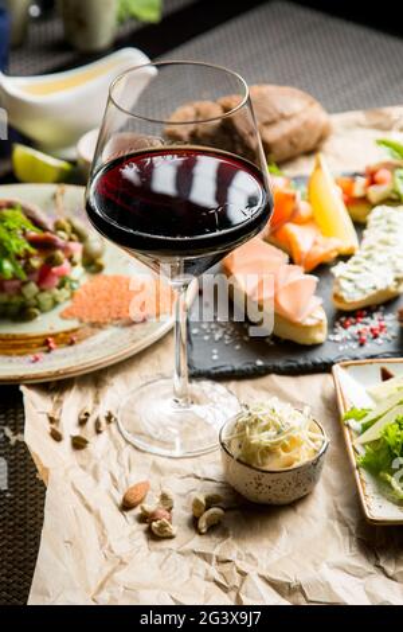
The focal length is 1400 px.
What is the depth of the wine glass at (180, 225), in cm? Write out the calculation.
Edges: (177, 61), (177, 456)
Physical size ~ 22.2 cm
Size in the image = 456 - 61 = 395 px
Depth = focal length * physical size / size in the image = 1400 * 22.2 / 395 = 78.7 cm
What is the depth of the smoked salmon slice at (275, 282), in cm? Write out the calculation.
Edges: (232, 252), (311, 310)
Physical size ~ 6.7 cm
Size in the image = sqrt((311 - 232)**2 + (310 - 252)**2) = 98 px
Depth = focal length * physical size / size in the image = 1400 * 6.7 / 98 = 95.7 cm
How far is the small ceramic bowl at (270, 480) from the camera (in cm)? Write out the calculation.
Edges: (219, 444), (328, 444)
Physical size ~ 6.2 cm
Size in the image = 328 - 219 = 109 px
Depth = focal length * physical size / size in the image = 1400 * 6.2 / 109 = 79.6 cm
